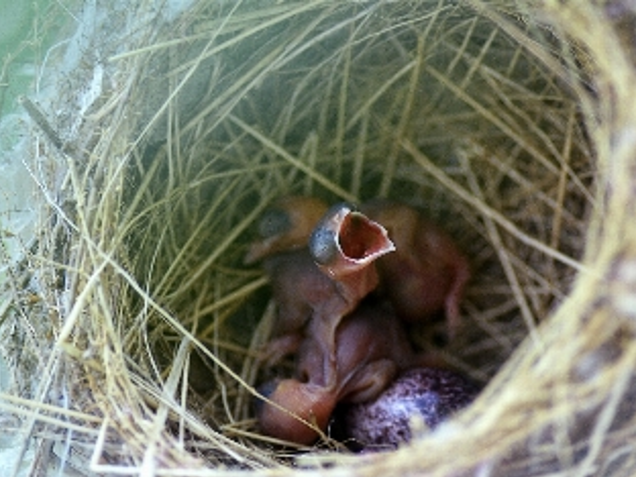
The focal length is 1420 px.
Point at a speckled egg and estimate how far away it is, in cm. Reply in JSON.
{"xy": [402, 408], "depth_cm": 18.6}
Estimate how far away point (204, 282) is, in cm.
20.3
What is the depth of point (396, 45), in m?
0.199
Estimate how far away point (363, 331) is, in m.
0.198
